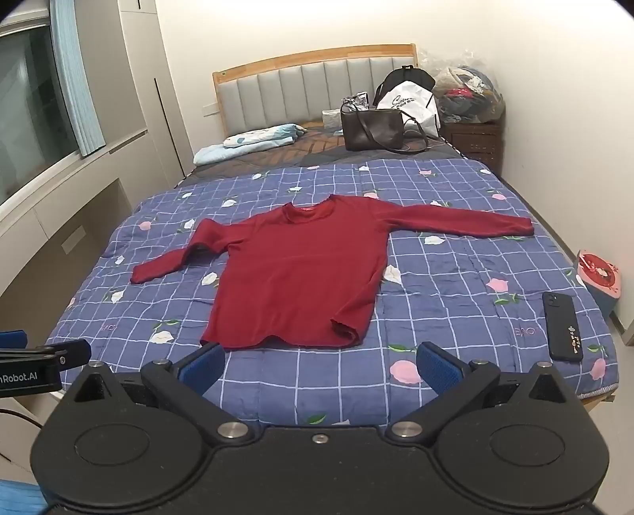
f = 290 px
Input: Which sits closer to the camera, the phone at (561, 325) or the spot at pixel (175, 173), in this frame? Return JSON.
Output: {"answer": "phone at (561, 325)"}
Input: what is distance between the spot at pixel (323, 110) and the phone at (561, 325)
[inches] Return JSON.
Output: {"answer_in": 78.3}
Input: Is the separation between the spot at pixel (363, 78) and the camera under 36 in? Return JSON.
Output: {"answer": false}
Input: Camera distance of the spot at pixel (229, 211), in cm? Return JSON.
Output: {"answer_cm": 97.3}
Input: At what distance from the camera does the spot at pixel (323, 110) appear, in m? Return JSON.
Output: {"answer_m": 1.894}
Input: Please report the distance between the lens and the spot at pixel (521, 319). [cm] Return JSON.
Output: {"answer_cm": 46.8}
